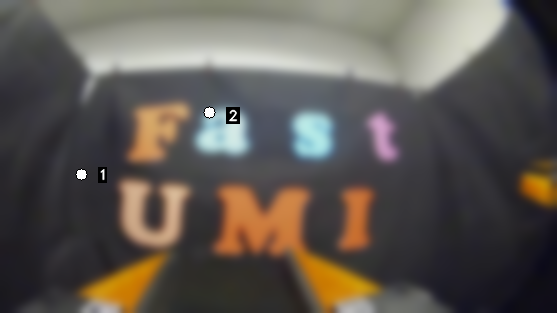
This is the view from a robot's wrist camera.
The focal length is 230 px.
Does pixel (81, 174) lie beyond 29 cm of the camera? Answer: yes
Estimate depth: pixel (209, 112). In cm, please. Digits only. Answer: 86.4
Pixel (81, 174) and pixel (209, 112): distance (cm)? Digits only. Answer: 63.6
